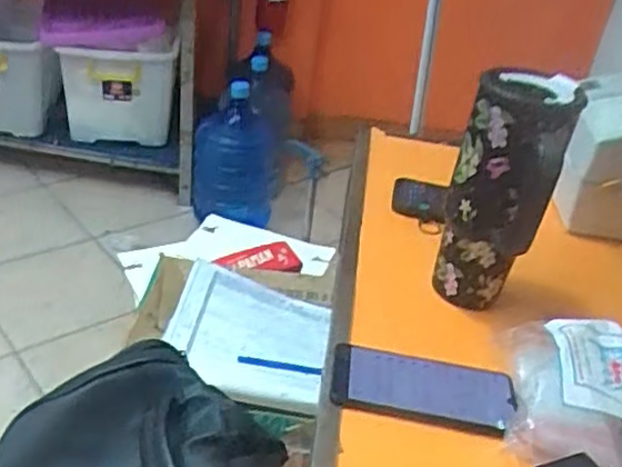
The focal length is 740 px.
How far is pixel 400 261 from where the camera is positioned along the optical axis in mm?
1016

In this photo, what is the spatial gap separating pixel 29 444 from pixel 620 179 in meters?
0.73

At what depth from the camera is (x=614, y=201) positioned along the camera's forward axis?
93.4cm

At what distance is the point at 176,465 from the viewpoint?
2.056 ft

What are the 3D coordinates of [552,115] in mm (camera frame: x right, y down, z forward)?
(219, -108, 689)

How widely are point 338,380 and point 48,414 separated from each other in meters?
0.28

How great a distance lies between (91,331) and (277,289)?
1010 millimetres

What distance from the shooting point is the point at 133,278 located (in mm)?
1471

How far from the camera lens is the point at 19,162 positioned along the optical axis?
8.396ft

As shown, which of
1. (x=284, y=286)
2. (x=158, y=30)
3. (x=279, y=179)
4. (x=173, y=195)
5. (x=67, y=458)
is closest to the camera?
(x=67, y=458)

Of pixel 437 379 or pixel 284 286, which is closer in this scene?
pixel 437 379

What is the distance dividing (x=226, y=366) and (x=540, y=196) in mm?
466

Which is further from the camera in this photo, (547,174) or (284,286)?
(284,286)

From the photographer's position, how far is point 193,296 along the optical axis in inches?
39.39

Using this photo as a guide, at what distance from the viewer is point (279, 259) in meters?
1.24

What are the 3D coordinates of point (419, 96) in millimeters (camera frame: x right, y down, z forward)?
(165, -209, 1142)

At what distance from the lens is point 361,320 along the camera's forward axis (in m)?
1.02

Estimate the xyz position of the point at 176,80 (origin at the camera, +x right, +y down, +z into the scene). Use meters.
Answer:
(-0.393, -0.445, 2.145)

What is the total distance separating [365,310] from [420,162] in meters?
0.23

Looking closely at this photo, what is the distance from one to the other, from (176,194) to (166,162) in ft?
0.49

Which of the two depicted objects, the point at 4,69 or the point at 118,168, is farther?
the point at 118,168

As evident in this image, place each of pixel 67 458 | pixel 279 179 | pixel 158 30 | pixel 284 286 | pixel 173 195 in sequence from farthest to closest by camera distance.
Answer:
1. pixel 173 195
2. pixel 279 179
3. pixel 158 30
4. pixel 284 286
5. pixel 67 458

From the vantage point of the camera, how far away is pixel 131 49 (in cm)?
219.0
